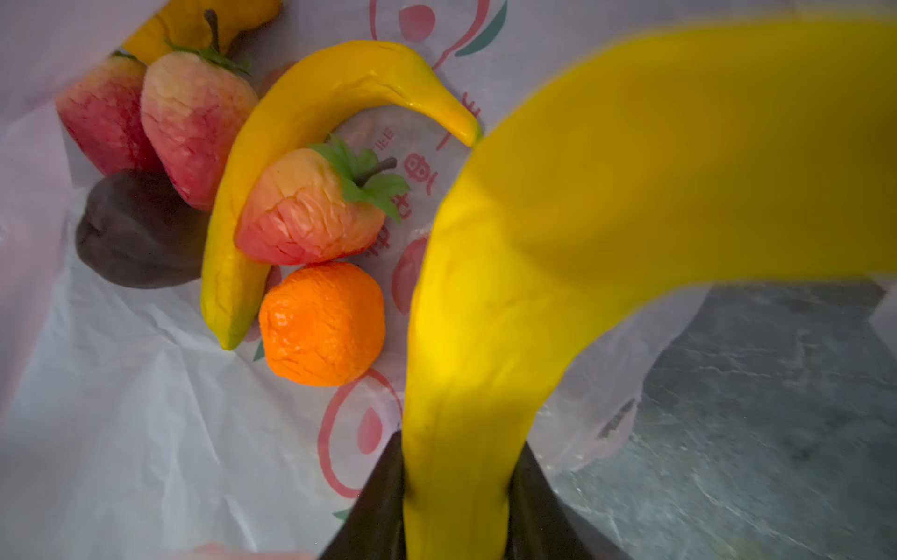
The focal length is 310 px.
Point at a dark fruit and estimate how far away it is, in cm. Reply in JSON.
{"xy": [135, 233], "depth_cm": 15.5}
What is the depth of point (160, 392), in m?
0.208
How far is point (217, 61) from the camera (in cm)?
16.1
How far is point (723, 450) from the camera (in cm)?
13.8
